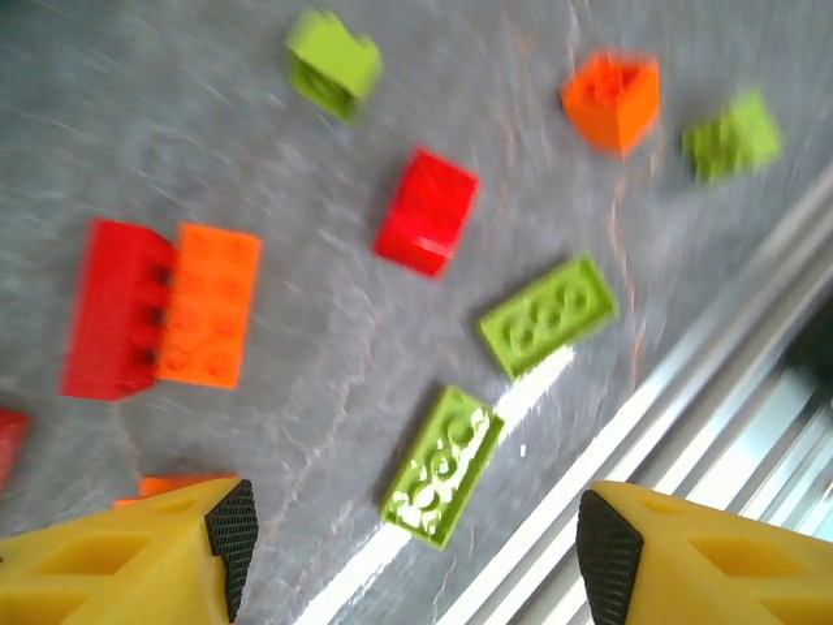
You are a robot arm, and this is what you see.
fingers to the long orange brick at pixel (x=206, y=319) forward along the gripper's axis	4.5 inches.
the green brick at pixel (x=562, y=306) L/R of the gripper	Right.
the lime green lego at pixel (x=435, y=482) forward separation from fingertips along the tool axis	4.0 inches.
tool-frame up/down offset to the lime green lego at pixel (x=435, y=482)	3.7 inches down.
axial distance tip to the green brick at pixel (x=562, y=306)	5.9 inches.
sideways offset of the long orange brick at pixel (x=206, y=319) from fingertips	3.3 inches to the left.
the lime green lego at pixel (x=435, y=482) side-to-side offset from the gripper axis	0.3 inches to the right.
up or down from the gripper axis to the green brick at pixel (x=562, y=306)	Down.
